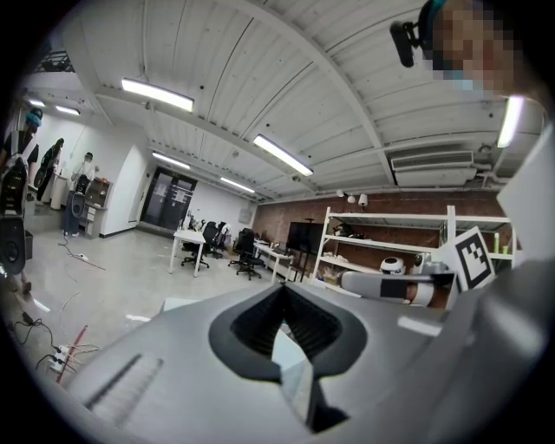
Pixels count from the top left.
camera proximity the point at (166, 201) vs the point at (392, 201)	The point at (392, 201).
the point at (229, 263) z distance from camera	3.83 m.
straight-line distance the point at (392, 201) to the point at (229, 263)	4.48 m.
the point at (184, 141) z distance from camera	2.62 m.
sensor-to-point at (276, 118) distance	1.70 m.
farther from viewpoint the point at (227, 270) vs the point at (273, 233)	The point at (273, 233).
